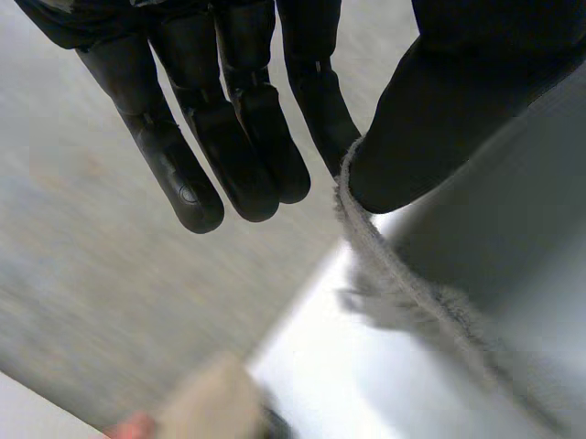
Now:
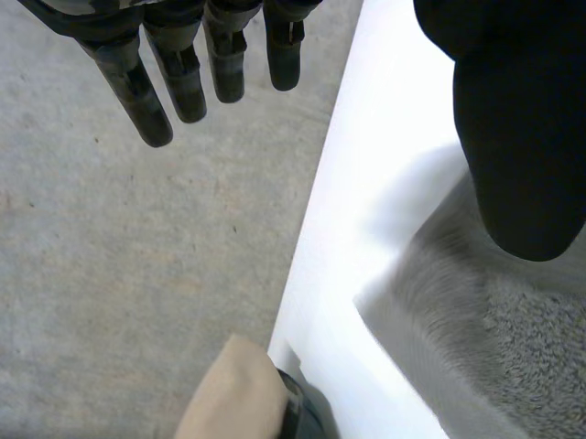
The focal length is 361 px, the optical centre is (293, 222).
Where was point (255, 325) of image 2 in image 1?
[237, 350]
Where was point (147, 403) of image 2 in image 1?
[116, 381]
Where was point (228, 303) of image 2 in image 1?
[223, 321]
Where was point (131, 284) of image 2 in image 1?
[152, 272]
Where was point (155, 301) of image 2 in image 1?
[165, 294]
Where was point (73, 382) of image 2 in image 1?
[66, 335]
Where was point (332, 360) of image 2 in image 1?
[307, 400]
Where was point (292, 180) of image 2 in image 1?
[318, 242]
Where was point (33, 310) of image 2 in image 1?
[65, 260]
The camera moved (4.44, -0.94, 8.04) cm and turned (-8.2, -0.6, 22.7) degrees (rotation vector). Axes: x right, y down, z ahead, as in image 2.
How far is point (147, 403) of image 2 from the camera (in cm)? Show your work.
In image 1: (116, 381)
Lens distortion: small
With the camera's turn undone = (116, 381) rotated by (8.2, 0.6, -22.7) degrees = (192, 374)
Shift in x = 192 - 147 = 45 px
Pixels from centre = 192 - 293 = -101 px
Depth = (focal length * move right - pixels from centre * move ahead) / shift = (361 * 4.44 - (-101) * 8.04) / 45 = (1602.84 - (-812.04)) / 45 = 2414.88 / 45 = 53.7 cm
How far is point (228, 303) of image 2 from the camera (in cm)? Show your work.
In image 1: (223, 321)
Lens distortion: small
With the camera's turn undone = (223, 321) rotated by (8.2, 0.6, -22.7) degrees = (261, 286)
Shift in x = 261 - 228 = 33 px
Pixels from centre = 261 - 293 = -32 px
Depth = (focal length * move right - pixels from centre * move ahead) / shift = (361 * 4.44 - (-32) * 8.04) / 33 = (1602.84 - (-257.28)) / 33 = 1860.12 / 33 = 56.4 cm
